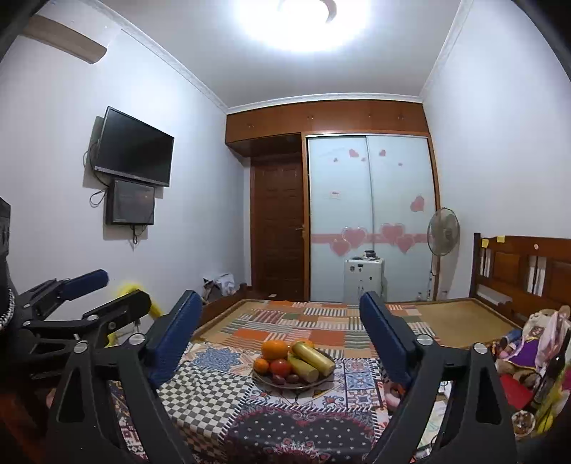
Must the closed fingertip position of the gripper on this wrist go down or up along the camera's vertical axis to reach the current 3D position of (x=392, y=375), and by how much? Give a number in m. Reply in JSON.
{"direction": "down", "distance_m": 0.028}

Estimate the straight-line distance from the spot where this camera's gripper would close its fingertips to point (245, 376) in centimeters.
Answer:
44.3

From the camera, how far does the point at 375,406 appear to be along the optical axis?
30.3 cm

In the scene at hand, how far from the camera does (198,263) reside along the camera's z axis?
6.997 feet

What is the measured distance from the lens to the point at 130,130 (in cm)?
112.7

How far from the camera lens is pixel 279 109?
2.44 m

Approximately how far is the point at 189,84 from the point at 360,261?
97.77 inches

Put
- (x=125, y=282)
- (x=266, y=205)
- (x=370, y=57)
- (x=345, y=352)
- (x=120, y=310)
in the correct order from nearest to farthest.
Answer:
(x=120, y=310), (x=345, y=352), (x=125, y=282), (x=370, y=57), (x=266, y=205)

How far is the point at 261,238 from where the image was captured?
10.428ft

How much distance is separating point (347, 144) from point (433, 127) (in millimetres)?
1083

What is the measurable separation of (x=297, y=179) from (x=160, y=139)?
77.92 inches

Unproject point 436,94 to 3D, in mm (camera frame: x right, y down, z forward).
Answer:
(1648, -1482, 1487)

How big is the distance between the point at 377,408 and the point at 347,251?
6.815ft

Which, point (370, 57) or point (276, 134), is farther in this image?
point (276, 134)

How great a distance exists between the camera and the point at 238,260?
120.03 inches

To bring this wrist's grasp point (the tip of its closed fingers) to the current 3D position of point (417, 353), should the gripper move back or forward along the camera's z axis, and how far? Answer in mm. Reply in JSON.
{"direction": "back", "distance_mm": 56}

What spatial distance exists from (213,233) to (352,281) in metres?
1.57

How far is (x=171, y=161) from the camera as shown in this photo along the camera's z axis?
5.613 ft

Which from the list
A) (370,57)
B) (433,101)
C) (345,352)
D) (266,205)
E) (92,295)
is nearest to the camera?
(345,352)

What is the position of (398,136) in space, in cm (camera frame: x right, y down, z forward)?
(137.3, -115.0, 208.1)

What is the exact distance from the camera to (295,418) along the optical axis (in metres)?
0.30

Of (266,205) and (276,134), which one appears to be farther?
(266,205)

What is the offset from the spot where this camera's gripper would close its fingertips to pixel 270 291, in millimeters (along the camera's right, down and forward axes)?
(-120, 754, 3004)

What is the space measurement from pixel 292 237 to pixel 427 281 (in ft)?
6.08

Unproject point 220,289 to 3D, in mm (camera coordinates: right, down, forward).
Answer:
(-598, 531, 2151)

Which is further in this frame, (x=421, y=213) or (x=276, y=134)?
(x=276, y=134)

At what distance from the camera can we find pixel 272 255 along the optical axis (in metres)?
3.13
